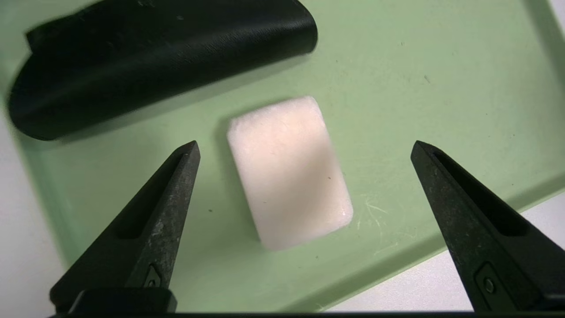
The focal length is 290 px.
Placing a thin print of this photo face down on a lightbox and looking down through the paper, which side would the black folded pouch appear on: left or right? Answer in JSON.
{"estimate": "right"}
If the image were rotated by 180 degrees, would the white soap-like bar lie to the left or right of the black folded pouch? Answer in JSON.
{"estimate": "left"}
